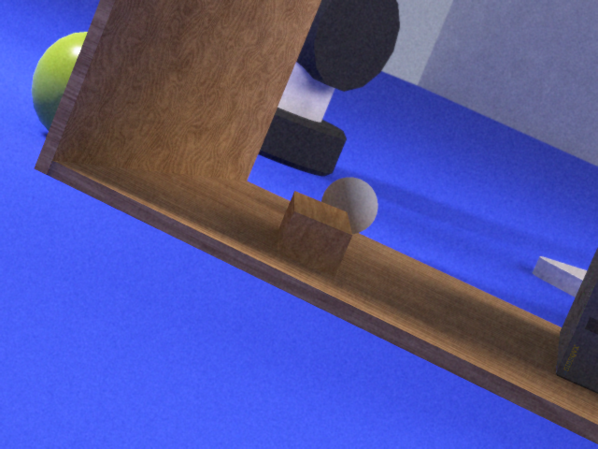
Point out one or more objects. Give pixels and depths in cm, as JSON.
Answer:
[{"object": "block", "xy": [314, 234], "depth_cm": 65.9}]

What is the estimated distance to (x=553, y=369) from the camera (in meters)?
0.66

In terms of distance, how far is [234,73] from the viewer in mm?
786

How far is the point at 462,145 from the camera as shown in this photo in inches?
101.90

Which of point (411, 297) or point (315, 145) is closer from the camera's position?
point (411, 297)

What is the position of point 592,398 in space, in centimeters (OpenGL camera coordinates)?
(11.9, -7.0, -63.0)

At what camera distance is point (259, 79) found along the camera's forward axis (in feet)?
2.69

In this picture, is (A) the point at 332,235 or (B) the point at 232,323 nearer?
(B) the point at 232,323

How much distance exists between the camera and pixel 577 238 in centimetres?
157.9

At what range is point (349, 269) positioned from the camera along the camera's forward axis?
27.50 inches

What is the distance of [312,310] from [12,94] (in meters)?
0.33

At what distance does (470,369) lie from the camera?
0.59m

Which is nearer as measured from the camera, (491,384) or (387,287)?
(491,384)

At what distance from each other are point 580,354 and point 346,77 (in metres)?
0.50

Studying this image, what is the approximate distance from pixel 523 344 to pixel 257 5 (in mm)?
220

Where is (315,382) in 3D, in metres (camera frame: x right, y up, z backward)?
(0.005, -0.050, -0.489)

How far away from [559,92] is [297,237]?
16.457ft

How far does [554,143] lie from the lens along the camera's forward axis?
5.51 meters
